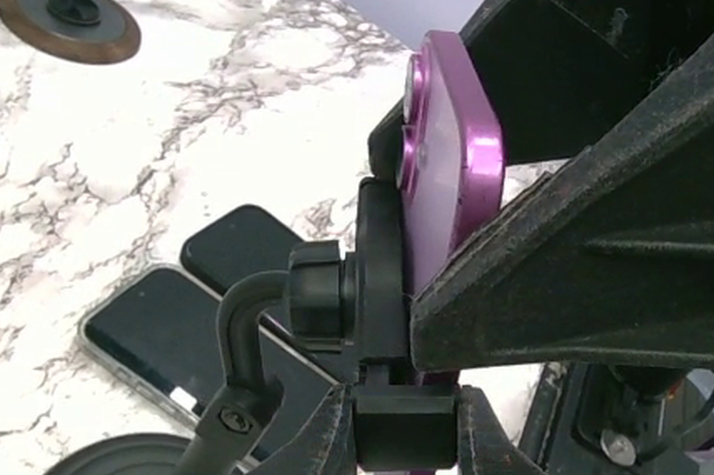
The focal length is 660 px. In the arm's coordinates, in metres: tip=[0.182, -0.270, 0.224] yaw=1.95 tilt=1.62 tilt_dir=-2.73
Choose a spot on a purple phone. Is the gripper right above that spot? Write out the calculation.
Purple phone: pixel (452, 174)
Going straight down, the gripper lands at: (411, 402)
Error right in the picture ≈ -0.018 m (as if seen from straight overhead; perspective puts the point's pixel right of the landing spot)
Error up in the picture ≈ 0.008 m
Picture right, in the arm's axes = (cos(yaw), sin(yaw)) = (cos(1.95), sin(1.95)) = (-0.370, 0.929)
Picture up, in the arm's axes = (-sin(yaw), cos(yaw)) = (-0.929, -0.370)
Move = error right * picture right + error up * picture up = -0.018 * (-0.370, 0.929) + 0.008 * (-0.929, -0.370) = (-0.001, -0.020) m
New position = tip + move = (0.182, -0.270) + (-0.001, -0.020) = (0.181, -0.290) m
Distance to move = sqrt((-0.001)^2 + (-0.020)^2) = 0.02002 m
Lined up (within 0.02 m)? 0.02002 >= 0.02, so no
